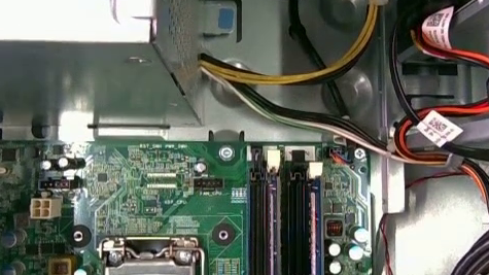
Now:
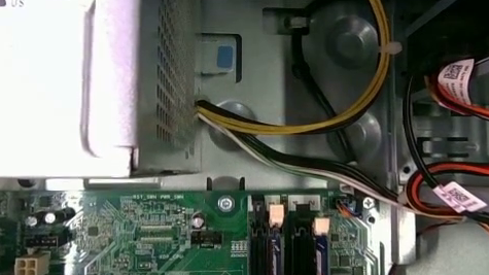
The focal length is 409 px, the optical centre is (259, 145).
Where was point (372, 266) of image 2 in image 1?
[363, 213]
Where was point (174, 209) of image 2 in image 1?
[178, 158]
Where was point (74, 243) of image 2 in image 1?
[85, 189]
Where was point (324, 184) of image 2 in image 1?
[319, 137]
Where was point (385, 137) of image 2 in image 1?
[376, 95]
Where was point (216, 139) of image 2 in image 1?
[217, 95]
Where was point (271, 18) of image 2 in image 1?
out of view
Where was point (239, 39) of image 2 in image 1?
[239, 2]
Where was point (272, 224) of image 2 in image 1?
[269, 168]
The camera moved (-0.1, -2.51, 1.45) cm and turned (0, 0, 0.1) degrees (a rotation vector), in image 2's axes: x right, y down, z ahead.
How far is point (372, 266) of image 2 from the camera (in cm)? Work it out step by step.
Match in image 1: (363, 213)
Lens distortion: small
With the camera's turn undone = (363, 213) rotated by (0, 0, -0.1) degrees = (363, 213)
Shift in y = 213 − 266 = -53 px
Pixels from centre = 213 − 145 = 68 px
Depth = (focal length × move down − pixels from centre × move ahead) ÷ shift = (409 × (-2.51) − 68 × 1.45) ÷ (-53) = (-1026.59 − 98.6) ÷ (-53) = -1125.19 ÷ (-53) = 21.2 cm
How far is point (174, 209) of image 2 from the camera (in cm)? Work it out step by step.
Match in image 1: (178, 158)
Lens distortion: small
With the camera's turn undone = (178, 158) rotated by (0, 0, -0.1) degrees = (178, 158)
Shift in y = 158 − 209 = -51 px
Pixels from centre = 158 − 145 = 13 px
Depth = (focal length × move down − pixels from centre × move ahead) ÷ shift = (409 × (-2.51) − 13 × 1.45) ÷ (-51) = (-1026.59 − 18.85) ÷ (-51) = -1045.44 ÷ (-51) = 20.5 cm
